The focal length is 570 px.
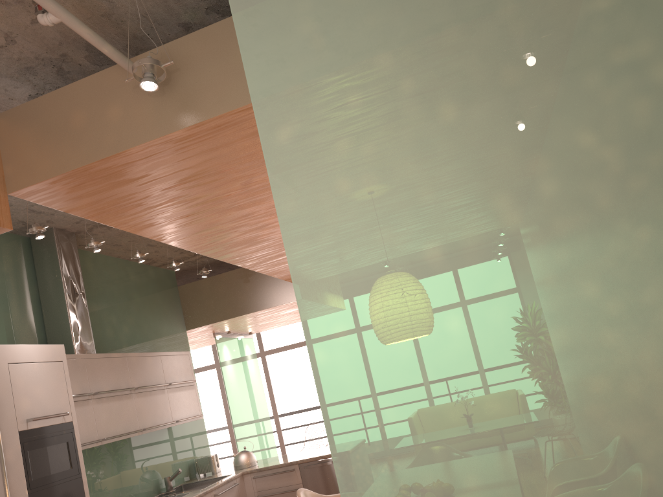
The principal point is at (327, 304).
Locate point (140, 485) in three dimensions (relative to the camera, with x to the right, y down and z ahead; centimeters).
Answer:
(-180, 175, 550)

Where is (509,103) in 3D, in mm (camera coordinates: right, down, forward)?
(332, -367, 1044)

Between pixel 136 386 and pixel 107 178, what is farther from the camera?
pixel 136 386

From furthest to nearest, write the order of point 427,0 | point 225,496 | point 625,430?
point 225,496 > point 427,0 > point 625,430

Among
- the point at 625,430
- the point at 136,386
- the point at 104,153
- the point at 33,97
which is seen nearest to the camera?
the point at 625,430

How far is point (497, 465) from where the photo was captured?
1007mm

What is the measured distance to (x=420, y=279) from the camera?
3.50 feet

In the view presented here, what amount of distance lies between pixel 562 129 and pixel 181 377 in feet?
17.9

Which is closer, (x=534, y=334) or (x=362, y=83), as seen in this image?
(x=534, y=334)

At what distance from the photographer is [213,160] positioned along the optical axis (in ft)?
9.25

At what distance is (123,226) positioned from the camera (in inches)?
136

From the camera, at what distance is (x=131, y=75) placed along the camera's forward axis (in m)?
2.52

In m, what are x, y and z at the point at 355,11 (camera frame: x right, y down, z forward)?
(0.06, -0.58, 1.14)

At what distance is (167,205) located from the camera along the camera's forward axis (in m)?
3.27

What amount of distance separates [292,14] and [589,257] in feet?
2.49

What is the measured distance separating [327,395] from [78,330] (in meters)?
4.25

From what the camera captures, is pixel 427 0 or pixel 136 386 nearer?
pixel 427 0

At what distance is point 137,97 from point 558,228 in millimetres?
2094

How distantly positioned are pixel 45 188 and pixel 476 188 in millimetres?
2325

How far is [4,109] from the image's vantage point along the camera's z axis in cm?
304

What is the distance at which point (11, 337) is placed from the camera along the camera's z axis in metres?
4.47

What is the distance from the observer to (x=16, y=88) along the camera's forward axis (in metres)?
2.89

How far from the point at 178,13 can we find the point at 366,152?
1979 millimetres
